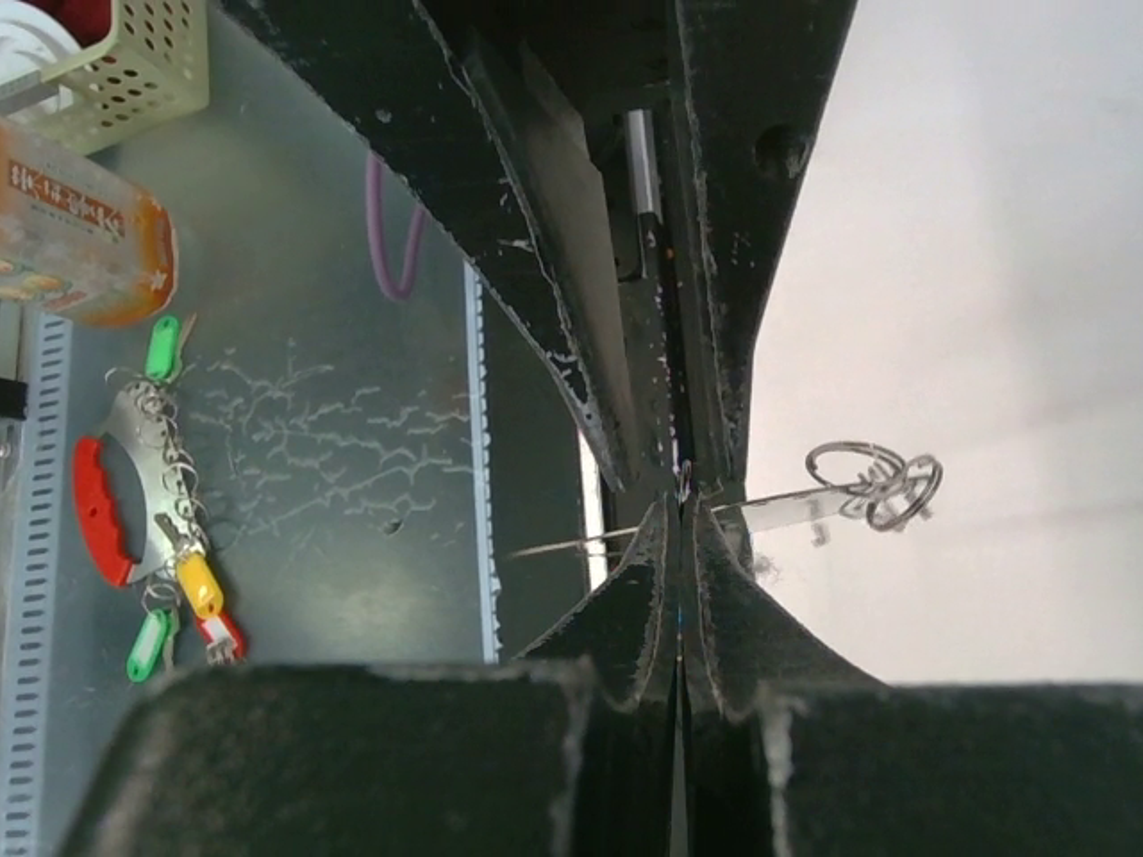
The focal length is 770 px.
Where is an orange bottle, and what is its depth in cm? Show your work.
Location: (49, 232)
Opposite edges: (17, 301), (63, 149)
Size in the image = √((63 − 17)² + (301 − 149)²) = 159 px
Physical size ≈ 10.1 cm
Depth = focal length × physical size ÷ size in the image = 770 × 10.1 ÷ 159 = 48.9 cm
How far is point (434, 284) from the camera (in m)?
0.501
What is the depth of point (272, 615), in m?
0.487
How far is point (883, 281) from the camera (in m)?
0.432
